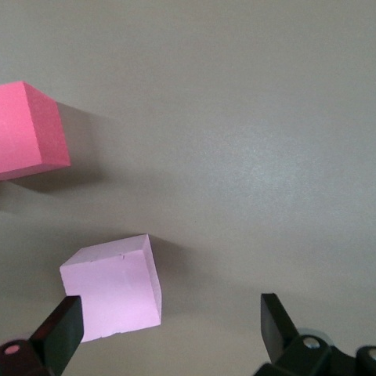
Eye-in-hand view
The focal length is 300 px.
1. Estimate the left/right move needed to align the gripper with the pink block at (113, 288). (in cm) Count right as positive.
-4.6
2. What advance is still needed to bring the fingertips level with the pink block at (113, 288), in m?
0.055
